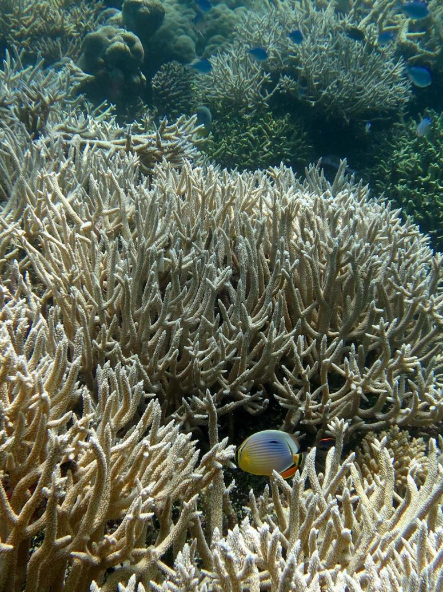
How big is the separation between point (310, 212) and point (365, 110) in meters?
5.41

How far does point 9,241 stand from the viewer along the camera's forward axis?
12.1 ft

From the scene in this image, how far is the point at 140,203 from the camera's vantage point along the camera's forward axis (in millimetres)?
3573

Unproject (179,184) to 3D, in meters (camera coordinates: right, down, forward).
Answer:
(-0.34, -0.89, 4.36)

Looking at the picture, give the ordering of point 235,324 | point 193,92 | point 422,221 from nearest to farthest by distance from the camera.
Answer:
point 235,324 < point 422,221 < point 193,92

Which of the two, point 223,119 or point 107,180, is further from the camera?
point 223,119

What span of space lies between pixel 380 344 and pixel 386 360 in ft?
0.54

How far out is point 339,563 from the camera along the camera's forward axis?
1.99m

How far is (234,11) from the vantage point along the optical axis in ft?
41.1

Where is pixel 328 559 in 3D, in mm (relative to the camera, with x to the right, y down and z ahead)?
(403, 993, 1955)

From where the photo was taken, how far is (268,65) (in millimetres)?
8740

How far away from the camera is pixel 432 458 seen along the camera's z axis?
227 cm

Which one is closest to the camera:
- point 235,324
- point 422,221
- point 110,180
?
point 235,324

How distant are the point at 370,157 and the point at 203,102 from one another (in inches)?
114

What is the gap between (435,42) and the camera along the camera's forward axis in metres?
9.99

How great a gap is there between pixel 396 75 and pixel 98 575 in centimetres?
865

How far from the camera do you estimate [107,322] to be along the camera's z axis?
9.52ft

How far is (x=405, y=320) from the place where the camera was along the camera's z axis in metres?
3.18

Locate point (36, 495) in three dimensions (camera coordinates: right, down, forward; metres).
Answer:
(-0.60, 0.65, 1.70)

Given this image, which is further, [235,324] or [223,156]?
[223,156]

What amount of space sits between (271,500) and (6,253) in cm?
240

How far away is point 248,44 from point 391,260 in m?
7.21

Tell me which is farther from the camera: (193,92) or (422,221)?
(193,92)
